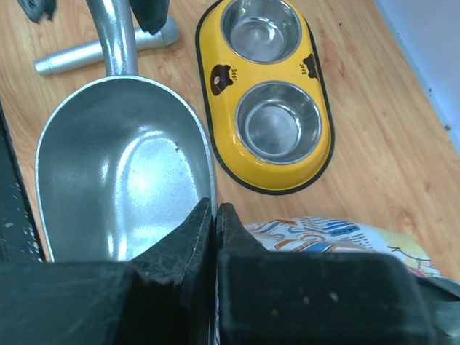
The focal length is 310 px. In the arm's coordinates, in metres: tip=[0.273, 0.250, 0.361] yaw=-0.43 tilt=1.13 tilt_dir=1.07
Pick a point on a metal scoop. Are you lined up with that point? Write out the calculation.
Metal scoop: at (120, 163)
Going straight down, the gripper lands at: (194, 236)
Error right in the picture ~ -0.049 m
Error up in the picture ~ 0.023 m
Picture right, in the arm's axes = (cos(yaw), sin(yaw)) = (cos(-0.43), sin(-0.43)) = (0.909, -0.417)
Picture up, in the arm's axes = (-sin(yaw), cos(yaw)) = (0.417, 0.909)
Move = error right * picture right + error up * picture up = -0.049 * (0.909, -0.417) + 0.023 * (0.417, 0.909) = (-0.035, 0.041) m
Target = tip + move = (0.273, 0.250) + (-0.035, 0.041) = (0.238, 0.291) m
Length of the move = sqrt((-0.035)**2 + 0.041**2) = 0.054 m
Lined up (within 0.02 m)? 0.054 >= 0.02, so no
